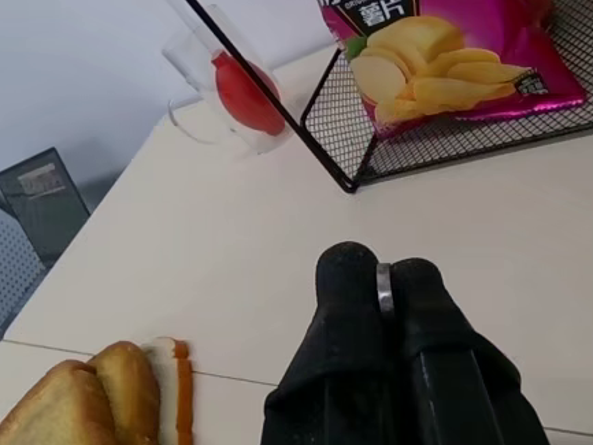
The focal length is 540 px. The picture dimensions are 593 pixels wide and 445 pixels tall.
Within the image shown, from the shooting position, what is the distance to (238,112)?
50.3cm

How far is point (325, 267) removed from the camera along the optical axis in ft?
0.31

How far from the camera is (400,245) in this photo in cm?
31.6

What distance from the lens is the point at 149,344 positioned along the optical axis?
397 mm

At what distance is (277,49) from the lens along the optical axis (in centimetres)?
65.2

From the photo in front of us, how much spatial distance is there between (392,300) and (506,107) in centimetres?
26.7

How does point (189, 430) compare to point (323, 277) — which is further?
point (189, 430)

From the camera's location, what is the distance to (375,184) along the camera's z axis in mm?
374

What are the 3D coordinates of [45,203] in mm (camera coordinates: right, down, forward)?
(-510, -38, 1117)

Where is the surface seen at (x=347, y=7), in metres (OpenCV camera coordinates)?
(0.028, -0.119, 0.301)

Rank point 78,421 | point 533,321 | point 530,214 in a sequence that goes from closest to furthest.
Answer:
point 533,321
point 530,214
point 78,421

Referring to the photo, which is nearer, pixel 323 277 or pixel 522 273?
pixel 323 277

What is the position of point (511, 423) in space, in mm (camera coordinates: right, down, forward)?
(26, 24, 62)

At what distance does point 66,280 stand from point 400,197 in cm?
46.3

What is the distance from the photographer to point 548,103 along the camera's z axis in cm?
30.3

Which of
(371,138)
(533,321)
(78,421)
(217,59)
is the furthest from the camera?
(217,59)

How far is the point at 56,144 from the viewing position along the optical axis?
3.626 ft

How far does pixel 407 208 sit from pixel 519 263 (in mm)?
94

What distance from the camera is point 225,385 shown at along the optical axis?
1.089 ft

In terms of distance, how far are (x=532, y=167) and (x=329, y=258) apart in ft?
0.77

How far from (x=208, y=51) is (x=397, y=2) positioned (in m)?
0.24

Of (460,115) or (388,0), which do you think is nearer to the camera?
(388,0)
